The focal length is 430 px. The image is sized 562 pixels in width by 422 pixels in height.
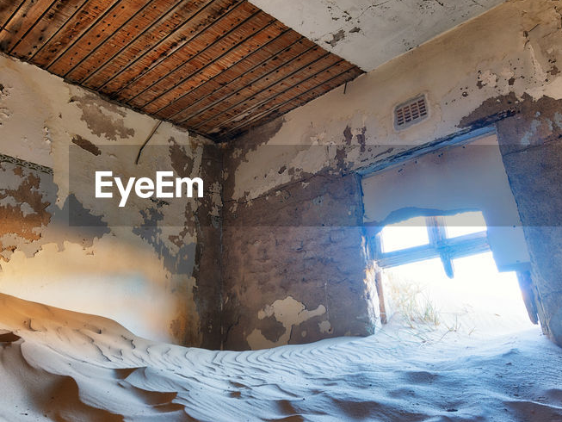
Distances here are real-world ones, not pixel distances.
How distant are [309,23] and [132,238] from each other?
2586 millimetres

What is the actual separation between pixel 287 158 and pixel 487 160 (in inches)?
78.9

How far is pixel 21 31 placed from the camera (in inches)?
135

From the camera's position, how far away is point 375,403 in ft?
6.91

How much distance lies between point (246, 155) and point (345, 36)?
1.91m

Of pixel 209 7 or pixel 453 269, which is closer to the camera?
pixel 209 7

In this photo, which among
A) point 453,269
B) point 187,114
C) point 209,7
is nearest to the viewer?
point 209,7

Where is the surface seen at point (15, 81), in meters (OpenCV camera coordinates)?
(-2.45, -1.19, 3.67)

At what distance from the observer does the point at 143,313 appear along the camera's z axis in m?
4.08

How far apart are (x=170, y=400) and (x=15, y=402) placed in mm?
590

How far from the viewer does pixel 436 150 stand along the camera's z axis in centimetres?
379

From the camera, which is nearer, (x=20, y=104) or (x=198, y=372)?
(x=198, y=372)

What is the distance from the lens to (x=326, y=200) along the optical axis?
14.2ft

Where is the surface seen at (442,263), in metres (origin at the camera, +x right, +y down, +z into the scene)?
(1.37, 0.44, 4.00)

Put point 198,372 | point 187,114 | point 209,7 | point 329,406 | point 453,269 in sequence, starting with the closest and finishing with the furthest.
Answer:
point 329,406 < point 198,372 < point 209,7 < point 453,269 < point 187,114

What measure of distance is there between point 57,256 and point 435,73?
362 centimetres

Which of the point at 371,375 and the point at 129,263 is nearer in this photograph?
the point at 371,375

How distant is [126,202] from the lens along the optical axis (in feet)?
14.1

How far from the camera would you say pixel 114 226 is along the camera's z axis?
4.10 m

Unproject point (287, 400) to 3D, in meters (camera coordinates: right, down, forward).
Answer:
(0.01, 0.86, 2.07)

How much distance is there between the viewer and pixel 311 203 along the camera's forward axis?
444cm

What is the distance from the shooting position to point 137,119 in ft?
15.3

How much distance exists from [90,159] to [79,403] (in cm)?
316
